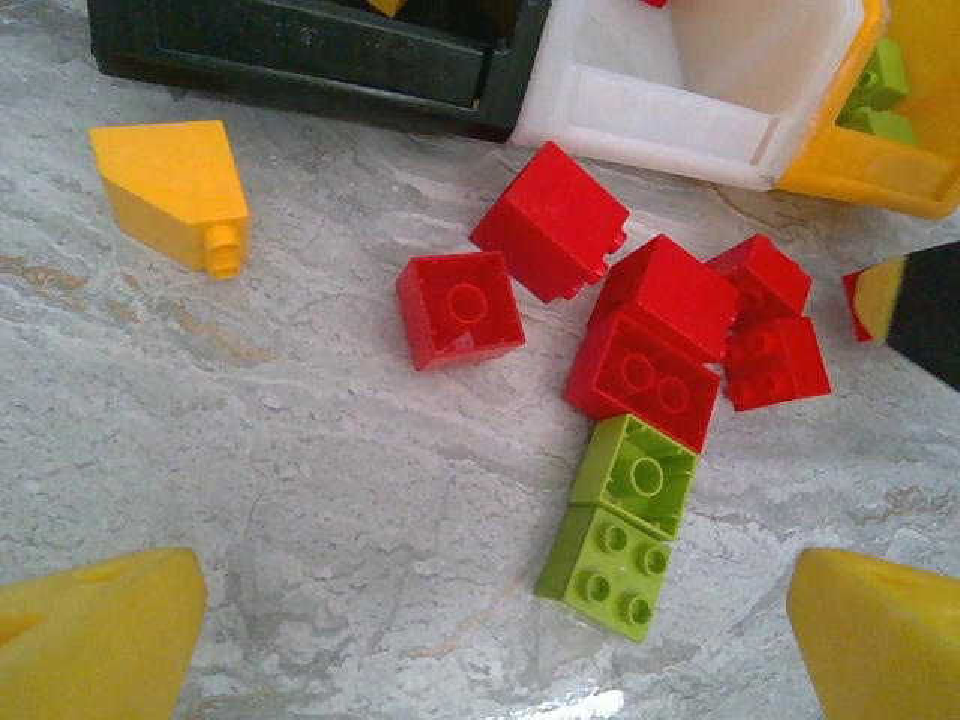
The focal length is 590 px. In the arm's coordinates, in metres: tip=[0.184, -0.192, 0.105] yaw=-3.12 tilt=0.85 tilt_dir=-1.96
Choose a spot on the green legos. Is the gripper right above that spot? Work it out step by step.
Green legos: pixel (617, 528)
Spot straight below the gripper: (367, 567)
Gap right in the picture ≈ 0.072 m
Gap up in the picture ≈ 0.011 m
Picture right, in the arm's axes = (cos(yaw), sin(yaw)) = (cos(-3.12), sin(-3.12)) = (-1.000, -0.022)
Picture up, in the arm's axes = (-sin(yaw), cos(yaw)) = (0.022, -1.000)
Move = gap right * picture right + gap up * picture up = 0.072 * (-1.000, -0.022) + 0.011 * (0.022, -1.000) = (-0.072, -0.013) m
Goal = tip + move = (0.184, -0.192) + (-0.072, -0.013) = (0.112, -0.205) m
Length of the move = sqrt((-0.072)^2 + (-0.013)^2) = 0.073 m
Lined up (within 0.02 m)? 0.073 >= 0.02, so no
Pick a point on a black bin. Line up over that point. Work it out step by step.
Black bin: pixel (300, 59)
Spot straight below the gripper: (367, 567)
Gap right in the picture ≈ -0.036 m
Gap up in the picture ≈ 0.138 m
Picture right, in the arm's axes = (cos(yaw), sin(yaw)) = (cos(-3.12), sin(-3.12)) = (-1.000, -0.022)
Picture up, in the arm's axes = (-sin(yaw), cos(yaw)) = (0.022, -1.000)
Move = gap right * picture right + gap up * picture up = -0.036 * (-1.000, -0.022) + 0.138 * (0.022, -1.000) = (0.039, -0.137) m
Goal = tip + move = (0.184, -0.192) + (0.039, -0.137) = (0.223, -0.329) m
Length of the move = sqrt(0.039^2 + (-0.137)^2) = 0.142 m
Lined up to begin with (within 0.02 m)? 0.142 >= 0.02, so no
